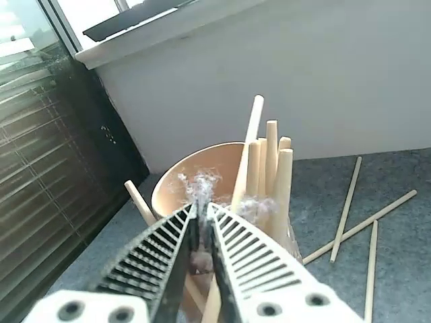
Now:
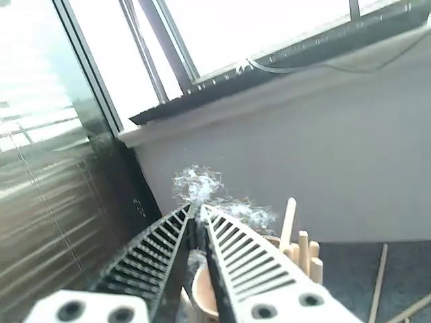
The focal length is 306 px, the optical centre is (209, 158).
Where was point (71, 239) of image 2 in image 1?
[35, 169]
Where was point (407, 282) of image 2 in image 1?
[378, 191]
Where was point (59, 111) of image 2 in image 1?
[2, 27]
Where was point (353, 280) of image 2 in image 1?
[326, 191]
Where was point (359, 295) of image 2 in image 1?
[331, 205]
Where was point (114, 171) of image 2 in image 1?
[76, 97]
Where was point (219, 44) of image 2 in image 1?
out of view
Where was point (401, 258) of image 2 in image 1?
[373, 168]
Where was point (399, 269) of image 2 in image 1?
[371, 179]
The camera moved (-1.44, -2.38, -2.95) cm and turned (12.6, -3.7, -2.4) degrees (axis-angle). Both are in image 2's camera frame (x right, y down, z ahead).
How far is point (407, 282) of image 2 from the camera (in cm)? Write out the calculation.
Match in image 1: (378, 191)
Lens distortion: small
Without the rotation = (378, 191) rotated by (-12.6, 3.7, 2.4) degrees = (412, 273)
Shift in y = 273 - 282 = -9 px, too small to triangulate
Estimated depth ≈ 40.3 cm
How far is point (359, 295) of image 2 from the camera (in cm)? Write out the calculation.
Match in image 1: (331, 205)
Lens distortion: small
Without the rotation = (331, 205) rotated by (-12.6, 3.7, 2.4) degrees = (360, 286)
Shift in y = 286 - 295 = -9 px, too small to triangulate
Estimated depth ≈ 40.3 cm
